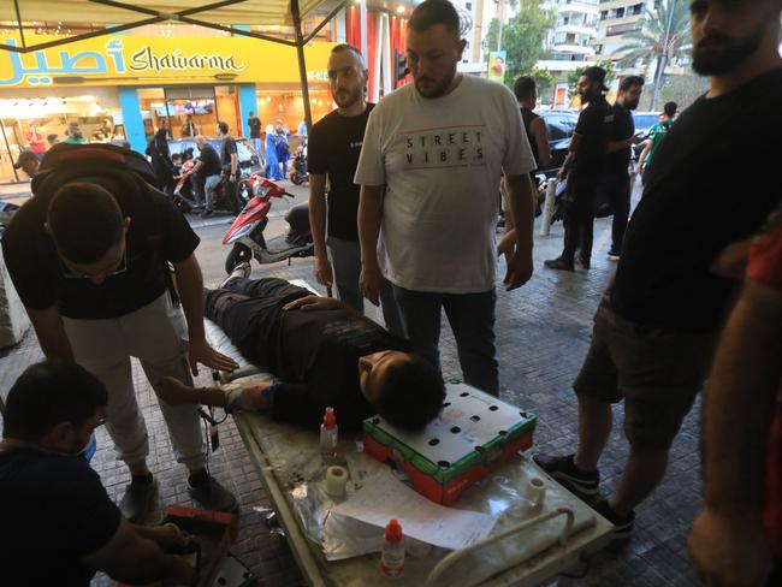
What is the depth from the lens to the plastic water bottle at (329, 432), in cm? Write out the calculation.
Edge pixels: (330, 407), (328, 458)
True size parallel to the image plane ≈ 17.8 cm
Apparent size = sqrt((330 - 328)^2 + (458 - 407)^2) = 51 px
Focal length ≈ 460 px
Depth = focal length * true size / apparent size = 460 * 17.8 / 51 = 160.5 cm
